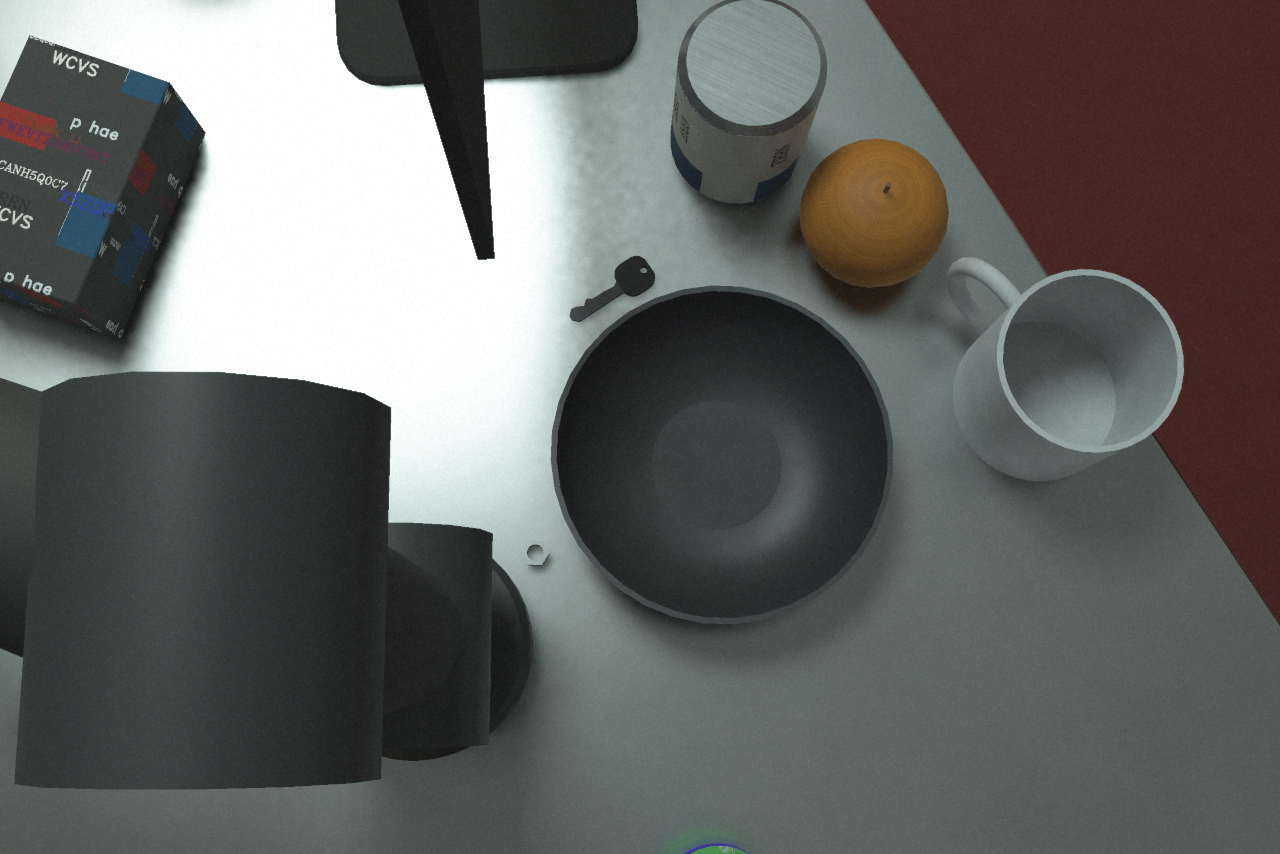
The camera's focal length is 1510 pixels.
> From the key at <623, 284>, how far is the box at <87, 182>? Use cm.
28.2
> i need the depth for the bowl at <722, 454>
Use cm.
81.6
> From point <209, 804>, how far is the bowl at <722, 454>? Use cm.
32.4
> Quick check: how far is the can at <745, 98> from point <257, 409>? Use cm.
43.7
